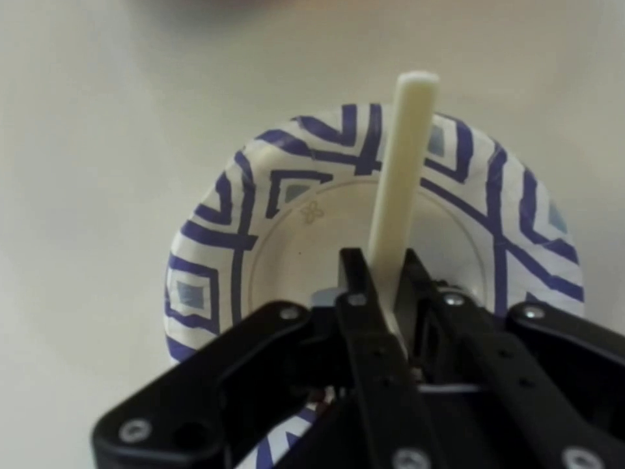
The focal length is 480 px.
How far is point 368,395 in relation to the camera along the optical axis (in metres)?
0.09

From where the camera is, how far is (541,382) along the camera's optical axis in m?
0.09

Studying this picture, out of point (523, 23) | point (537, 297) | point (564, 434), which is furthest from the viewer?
point (523, 23)

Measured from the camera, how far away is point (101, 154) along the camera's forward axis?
205mm

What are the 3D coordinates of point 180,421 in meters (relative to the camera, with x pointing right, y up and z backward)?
(-0.024, -0.033, -0.084)

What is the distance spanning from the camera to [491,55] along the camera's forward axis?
0.657 feet

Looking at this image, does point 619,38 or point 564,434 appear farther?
point 619,38

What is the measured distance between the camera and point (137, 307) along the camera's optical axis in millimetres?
212

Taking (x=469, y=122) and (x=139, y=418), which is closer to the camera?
(x=139, y=418)

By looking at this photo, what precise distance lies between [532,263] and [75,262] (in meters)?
0.19

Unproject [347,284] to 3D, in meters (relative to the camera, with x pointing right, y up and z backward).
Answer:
(0.011, -0.015, -0.147)

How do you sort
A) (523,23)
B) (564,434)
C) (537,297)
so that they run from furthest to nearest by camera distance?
(523,23) → (537,297) → (564,434)

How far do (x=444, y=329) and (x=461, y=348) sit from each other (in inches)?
0.49

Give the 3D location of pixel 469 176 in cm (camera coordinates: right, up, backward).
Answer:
(5.5, 2.0, -17.1)

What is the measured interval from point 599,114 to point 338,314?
153 mm

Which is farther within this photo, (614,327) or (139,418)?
(614,327)

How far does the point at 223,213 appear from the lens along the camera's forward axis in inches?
6.79

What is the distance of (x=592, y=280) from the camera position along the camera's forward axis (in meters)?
0.21

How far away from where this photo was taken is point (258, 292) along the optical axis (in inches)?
7.57

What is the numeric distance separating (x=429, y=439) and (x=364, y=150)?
113 millimetres

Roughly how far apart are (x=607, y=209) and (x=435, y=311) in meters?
0.12

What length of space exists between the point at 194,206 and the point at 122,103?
0.176 ft

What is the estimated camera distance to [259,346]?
0.349 feet
